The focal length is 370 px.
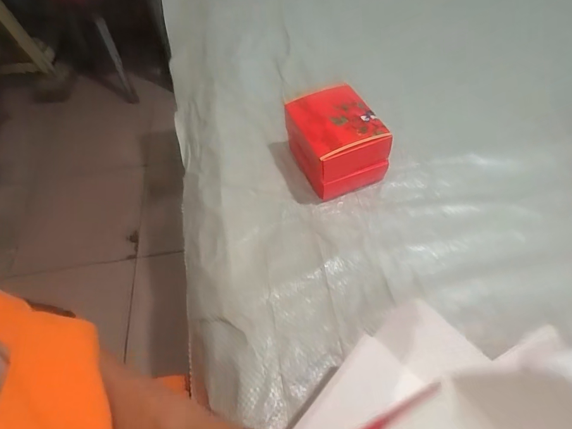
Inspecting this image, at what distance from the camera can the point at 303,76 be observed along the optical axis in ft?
2.207

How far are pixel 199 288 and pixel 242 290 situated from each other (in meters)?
0.072

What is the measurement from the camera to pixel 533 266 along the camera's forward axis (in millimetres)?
386

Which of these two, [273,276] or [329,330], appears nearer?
[329,330]

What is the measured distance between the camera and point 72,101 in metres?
1.727

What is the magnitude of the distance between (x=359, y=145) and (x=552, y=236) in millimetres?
232

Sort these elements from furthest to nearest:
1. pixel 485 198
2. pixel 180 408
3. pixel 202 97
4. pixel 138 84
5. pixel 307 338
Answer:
pixel 138 84 > pixel 202 97 > pixel 485 198 > pixel 307 338 > pixel 180 408

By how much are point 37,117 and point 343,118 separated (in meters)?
1.808

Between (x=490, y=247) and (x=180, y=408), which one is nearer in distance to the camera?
(x=180, y=408)

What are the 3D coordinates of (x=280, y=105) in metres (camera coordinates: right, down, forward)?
(-0.008, -0.158, 0.545)

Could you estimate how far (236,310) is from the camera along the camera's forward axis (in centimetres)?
37.8

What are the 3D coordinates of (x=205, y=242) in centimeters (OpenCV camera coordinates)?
(-9.8, 3.4, 45.5)

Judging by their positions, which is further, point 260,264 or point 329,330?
point 260,264

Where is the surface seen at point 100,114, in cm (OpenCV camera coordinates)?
(-83.8, -45.4, 169.3)

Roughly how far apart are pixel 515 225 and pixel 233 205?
0.323 metres

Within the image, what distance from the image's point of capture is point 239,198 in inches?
18.33

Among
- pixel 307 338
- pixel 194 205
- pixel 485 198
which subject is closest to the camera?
pixel 307 338

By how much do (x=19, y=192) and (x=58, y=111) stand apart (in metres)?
0.428

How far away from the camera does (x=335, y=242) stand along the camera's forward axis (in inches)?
16.50

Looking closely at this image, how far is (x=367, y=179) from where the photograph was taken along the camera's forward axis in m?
0.448

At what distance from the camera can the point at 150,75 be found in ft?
5.738

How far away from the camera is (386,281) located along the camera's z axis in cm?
38.8

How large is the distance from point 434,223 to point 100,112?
1691 mm
